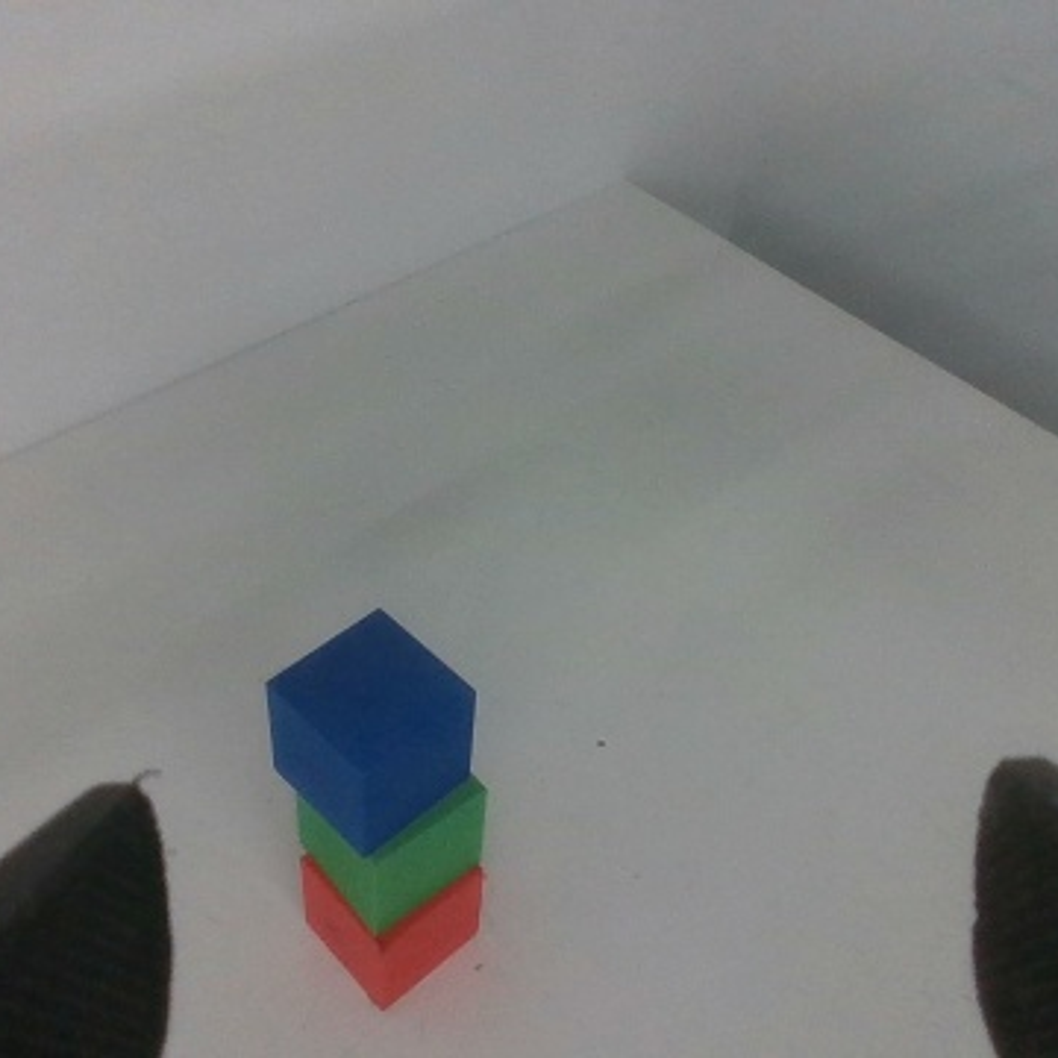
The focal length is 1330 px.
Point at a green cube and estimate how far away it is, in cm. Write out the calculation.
Pixel: (386, 880)
Opposite edges: (320, 867), (481, 850)
Apparent size = √((481 - 320)² + (867 - 850)²) = 162 px
Real size ≈ 5.9 cm
Distance from the camera = focal length · real size / apparent size = 1330 · 5.9 / 162 = 48.4 cm
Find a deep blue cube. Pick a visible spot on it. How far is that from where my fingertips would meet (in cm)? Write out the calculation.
Where the fingertips would meet: at (569, 876), depth ≈ 11.9 cm
Deep blue cube: at (371, 706), depth ≈ 43.0 cm
Ahead = object depth - fingertip depth = 43.0 - 11.9 = 31.1 cm
Right of the fingertips ≈ -5.3 cm
Down from the fingertips ≈ 2.6 cm
Distance = √(ahead² + right² + down²) = √(31.1² + (-5.3)² + 2.6²) = 31.7 cm
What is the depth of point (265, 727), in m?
0.626
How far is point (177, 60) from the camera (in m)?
0.667
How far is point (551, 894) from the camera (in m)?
0.567
